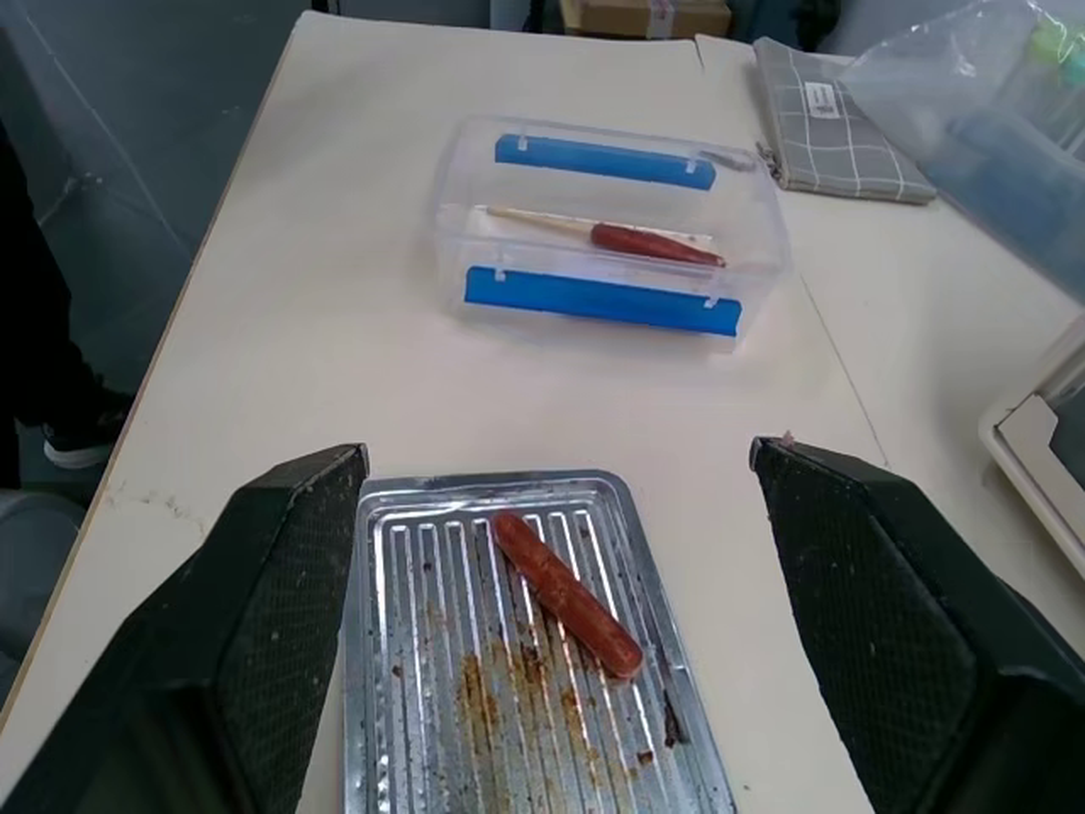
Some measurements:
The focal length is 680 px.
How far off is the sausage at 560,592 from whoever took this picture?
(1) 7 centimetres
(2) 4 centimetres
(3) 14 centimetres
(4) 28 centimetres
4
Give an estimate of the overall length of the sausage at 560,592.
(1) 5 centimetres
(2) 30 centimetres
(3) 9 centimetres
(4) 16 centimetres
3
